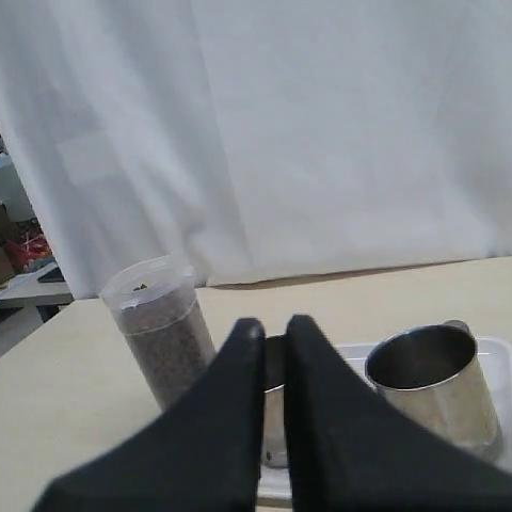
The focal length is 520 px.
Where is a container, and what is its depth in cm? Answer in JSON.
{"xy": [149, 298], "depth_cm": 45.8}
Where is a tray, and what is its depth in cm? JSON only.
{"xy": [498, 357], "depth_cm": 48.7}
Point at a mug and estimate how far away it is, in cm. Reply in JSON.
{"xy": [425, 368], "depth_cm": 42.7}
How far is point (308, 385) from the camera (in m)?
0.084
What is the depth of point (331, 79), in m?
0.642
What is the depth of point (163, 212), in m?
0.844
